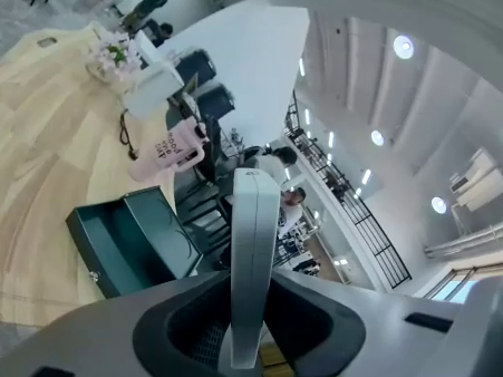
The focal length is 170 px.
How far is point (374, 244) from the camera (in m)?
4.630
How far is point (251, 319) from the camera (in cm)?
8.6
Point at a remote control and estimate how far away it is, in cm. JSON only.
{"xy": [252, 245], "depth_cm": 7.6}
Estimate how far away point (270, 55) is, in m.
3.168
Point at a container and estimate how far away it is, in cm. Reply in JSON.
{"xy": [129, 235], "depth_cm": 34.3}
